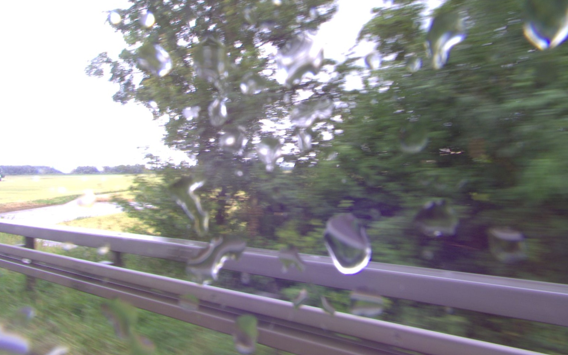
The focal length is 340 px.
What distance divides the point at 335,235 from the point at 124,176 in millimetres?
3238

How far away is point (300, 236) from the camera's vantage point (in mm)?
5223

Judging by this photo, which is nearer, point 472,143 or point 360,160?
point 472,143

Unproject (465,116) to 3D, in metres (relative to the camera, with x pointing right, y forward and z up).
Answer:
(2.05, 3.94, 0.66)

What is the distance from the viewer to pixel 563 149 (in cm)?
306

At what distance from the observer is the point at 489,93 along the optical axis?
427cm

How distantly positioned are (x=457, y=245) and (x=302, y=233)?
2.29m

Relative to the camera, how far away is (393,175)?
493cm

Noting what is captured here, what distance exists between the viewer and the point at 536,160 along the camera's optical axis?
3.42 metres

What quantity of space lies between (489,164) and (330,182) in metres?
1.98

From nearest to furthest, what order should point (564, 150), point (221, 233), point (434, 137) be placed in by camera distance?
1. point (564, 150)
2. point (434, 137)
3. point (221, 233)

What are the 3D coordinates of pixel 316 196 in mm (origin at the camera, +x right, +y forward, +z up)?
(469, 5014, -270)

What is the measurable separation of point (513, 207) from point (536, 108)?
1.12 metres

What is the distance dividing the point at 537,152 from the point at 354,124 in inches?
110

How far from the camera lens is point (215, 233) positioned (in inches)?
209

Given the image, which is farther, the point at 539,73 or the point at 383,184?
the point at 383,184

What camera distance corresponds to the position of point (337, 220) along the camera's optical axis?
481cm

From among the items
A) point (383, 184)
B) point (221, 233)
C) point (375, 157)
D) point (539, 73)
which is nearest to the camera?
point (539, 73)

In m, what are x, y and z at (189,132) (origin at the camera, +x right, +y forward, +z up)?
(-1.64, 5.88, 0.74)

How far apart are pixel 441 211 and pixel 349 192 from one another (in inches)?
59.9

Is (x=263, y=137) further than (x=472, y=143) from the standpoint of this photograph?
Yes

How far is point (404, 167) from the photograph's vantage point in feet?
15.1

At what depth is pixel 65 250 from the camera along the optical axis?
7.32 m
